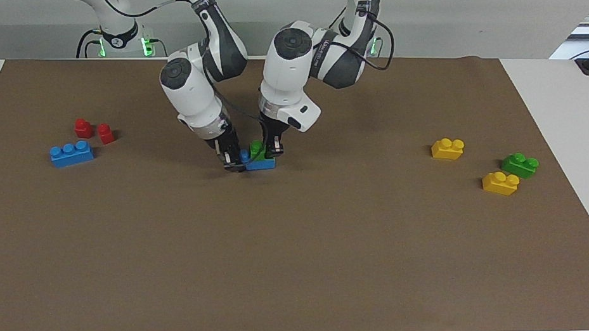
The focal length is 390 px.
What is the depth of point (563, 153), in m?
1.061
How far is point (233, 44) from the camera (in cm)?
80.7
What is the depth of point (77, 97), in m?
1.136
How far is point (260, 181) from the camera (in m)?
0.990
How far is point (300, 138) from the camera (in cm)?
107.1
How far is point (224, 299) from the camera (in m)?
0.824
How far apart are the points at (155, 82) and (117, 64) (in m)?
0.144
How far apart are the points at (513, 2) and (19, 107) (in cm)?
217.4
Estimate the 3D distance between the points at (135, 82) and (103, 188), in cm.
35.9
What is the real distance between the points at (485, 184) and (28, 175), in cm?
116.1
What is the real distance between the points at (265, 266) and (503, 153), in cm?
72.1
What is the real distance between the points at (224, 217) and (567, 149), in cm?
95.9
